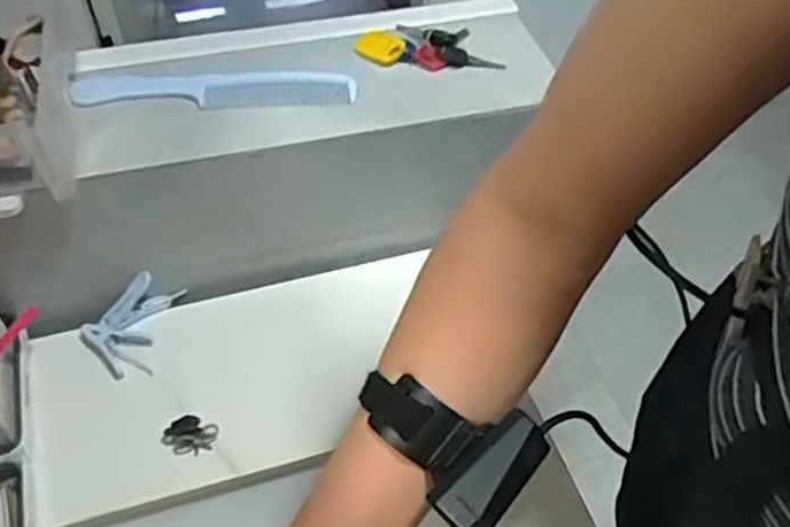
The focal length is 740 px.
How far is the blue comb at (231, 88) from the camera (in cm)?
60.7
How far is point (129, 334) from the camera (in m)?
0.613
